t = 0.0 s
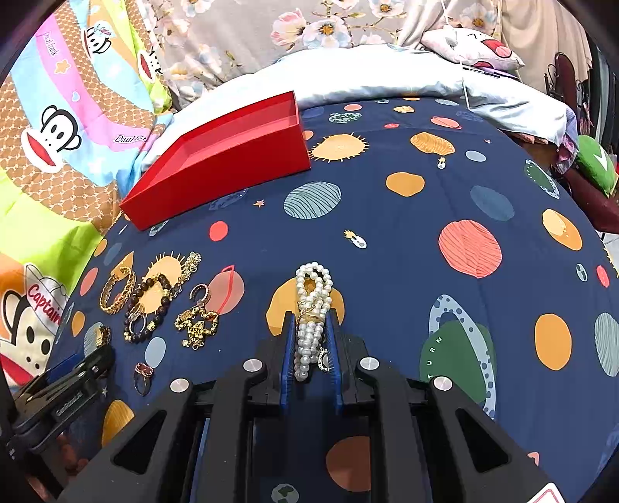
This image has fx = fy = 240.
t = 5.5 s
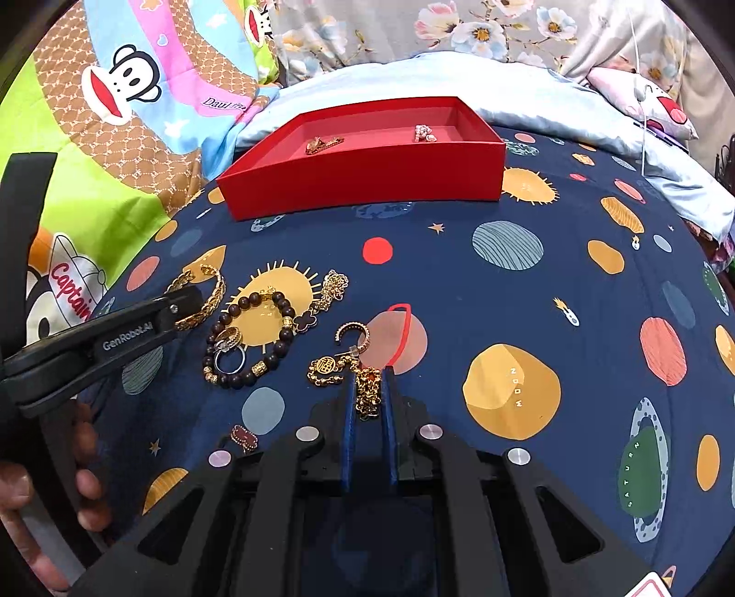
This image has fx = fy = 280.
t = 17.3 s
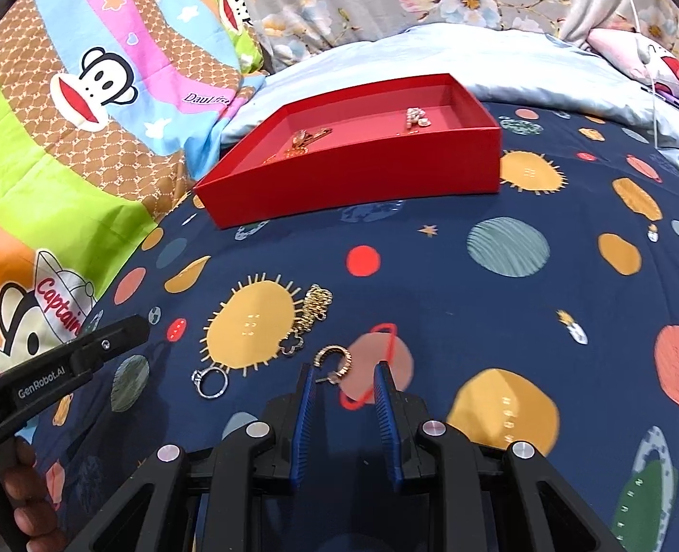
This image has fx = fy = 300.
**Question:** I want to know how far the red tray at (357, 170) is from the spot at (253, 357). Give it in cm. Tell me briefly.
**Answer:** Estimated: 13.7 centimetres.

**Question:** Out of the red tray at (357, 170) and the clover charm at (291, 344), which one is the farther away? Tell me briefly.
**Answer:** My answer is the red tray.

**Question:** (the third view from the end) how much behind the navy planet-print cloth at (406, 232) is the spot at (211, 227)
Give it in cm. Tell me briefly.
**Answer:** 5.9 centimetres.

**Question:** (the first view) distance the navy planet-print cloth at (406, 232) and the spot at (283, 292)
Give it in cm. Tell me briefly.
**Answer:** Looks like 9.1 centimetres.

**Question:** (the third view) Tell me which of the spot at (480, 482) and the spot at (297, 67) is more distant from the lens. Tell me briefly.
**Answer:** I think the spot at (297, 67).

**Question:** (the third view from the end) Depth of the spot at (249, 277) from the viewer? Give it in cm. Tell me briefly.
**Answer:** The camera is 16.4 centimetres from the spot at (249, 277).

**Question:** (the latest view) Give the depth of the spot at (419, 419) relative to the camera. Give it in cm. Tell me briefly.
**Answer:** The camera is 8.1 centimetres from the spot at (419, 419).

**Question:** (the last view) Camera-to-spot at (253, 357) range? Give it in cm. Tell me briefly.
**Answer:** Close to 15.5 centimetres.

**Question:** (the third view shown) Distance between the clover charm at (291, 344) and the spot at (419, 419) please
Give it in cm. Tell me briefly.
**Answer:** 8.8 centimetres

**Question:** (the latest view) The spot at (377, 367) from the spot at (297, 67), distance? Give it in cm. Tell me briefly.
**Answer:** Around 100.0 centimetres.

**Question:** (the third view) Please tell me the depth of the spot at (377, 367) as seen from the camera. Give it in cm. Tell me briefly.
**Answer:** 11.5 centimetres from the camera.

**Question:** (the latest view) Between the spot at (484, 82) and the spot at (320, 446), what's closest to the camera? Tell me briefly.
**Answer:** The spot at (320, 446) is closer.

